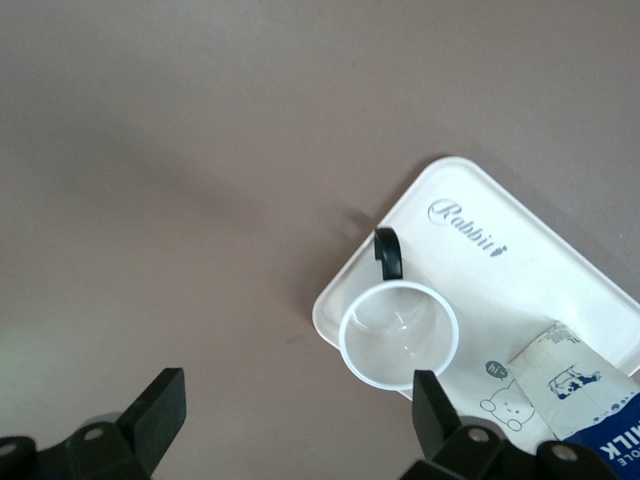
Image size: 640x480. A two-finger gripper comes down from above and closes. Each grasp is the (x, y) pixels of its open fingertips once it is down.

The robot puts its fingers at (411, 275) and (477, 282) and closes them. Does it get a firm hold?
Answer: No

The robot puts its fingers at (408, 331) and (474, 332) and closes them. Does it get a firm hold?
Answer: Yes

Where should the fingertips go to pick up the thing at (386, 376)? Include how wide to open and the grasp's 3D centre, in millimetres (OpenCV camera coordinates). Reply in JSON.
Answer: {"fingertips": [[322, 318], [361, 320]], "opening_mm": 33, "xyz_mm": [16, 65, 332]}

